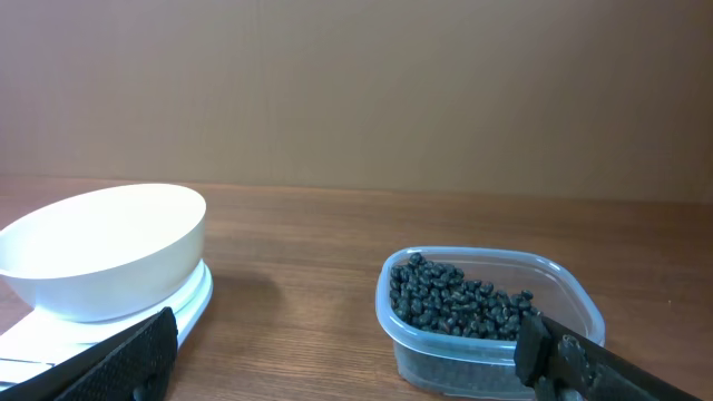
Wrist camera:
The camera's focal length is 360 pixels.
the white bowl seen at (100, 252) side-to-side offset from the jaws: 10.4 inches to the left
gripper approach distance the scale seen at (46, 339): 6.0 inches
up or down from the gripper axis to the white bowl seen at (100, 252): down
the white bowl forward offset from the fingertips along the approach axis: 9.5 inches
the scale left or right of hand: left
